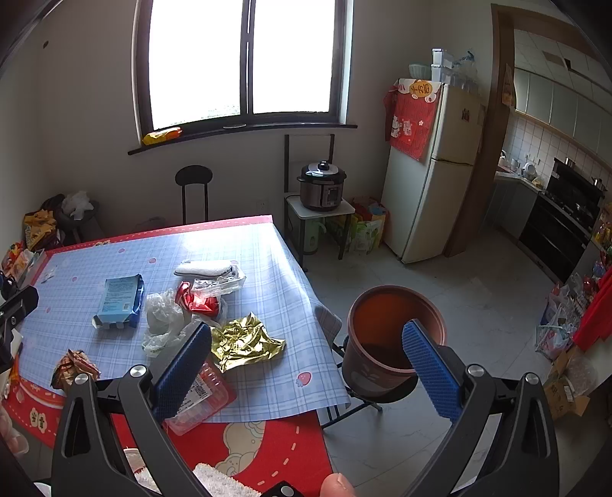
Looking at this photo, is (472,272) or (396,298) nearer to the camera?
(396,298)

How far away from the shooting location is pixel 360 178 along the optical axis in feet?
6.048

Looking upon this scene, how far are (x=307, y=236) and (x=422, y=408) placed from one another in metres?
1.349

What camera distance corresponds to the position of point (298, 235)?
163.7 centimetres

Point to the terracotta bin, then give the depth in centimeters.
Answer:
(394,337), 65.1 centimeters

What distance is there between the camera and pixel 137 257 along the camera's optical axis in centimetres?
62.7

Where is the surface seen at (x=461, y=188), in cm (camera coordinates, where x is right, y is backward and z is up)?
(117.2, -142.5, 49.0)

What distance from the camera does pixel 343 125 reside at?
1.505 metres

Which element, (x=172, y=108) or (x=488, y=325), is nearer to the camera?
(x=172, y=108)

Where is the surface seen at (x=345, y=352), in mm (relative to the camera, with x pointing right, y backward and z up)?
(110, -584, -262)

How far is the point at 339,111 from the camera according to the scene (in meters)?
1.553

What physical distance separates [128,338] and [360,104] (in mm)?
1842

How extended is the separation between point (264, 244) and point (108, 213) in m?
1.404

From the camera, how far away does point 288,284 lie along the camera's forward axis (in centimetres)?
53.2

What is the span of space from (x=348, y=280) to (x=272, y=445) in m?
1.391

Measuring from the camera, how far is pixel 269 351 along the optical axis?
0.407 metres

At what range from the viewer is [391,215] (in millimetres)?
1774

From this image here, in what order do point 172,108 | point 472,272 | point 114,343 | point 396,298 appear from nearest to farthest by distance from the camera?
1. point 114,343
2. point 396,298
3. point 172,108
4. point 472,272
